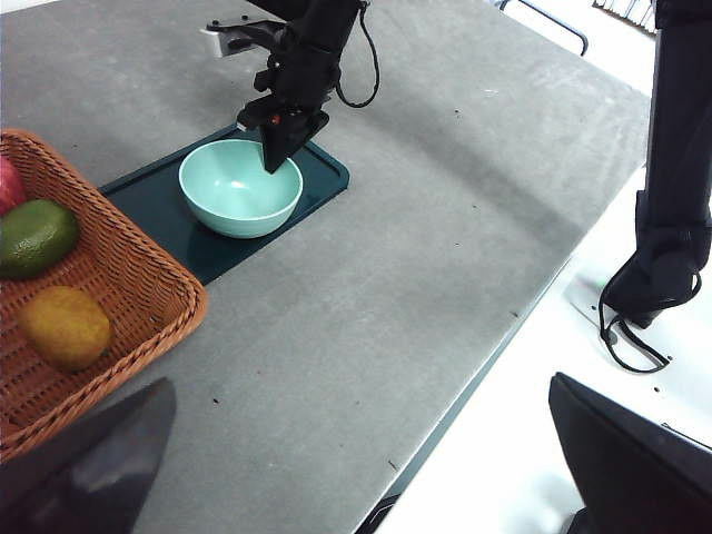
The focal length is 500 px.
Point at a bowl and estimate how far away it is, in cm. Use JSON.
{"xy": [239, 187], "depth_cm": 56.6}
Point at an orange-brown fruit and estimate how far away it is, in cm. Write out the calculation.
Location: (65, 326)
Opposite edges: (38, 293), (96, 360)
Apparent size = sqrt((96 - 38)**2 + (360 - 293)**2) = 89 px
Real size ~ 6.9 cm
Distance = focal length * real size / apparent size = 500 * 6.9 / 89 = 38.8 cm
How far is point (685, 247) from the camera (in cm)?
48.2
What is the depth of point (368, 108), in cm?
72.6
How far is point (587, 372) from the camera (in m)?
0.523
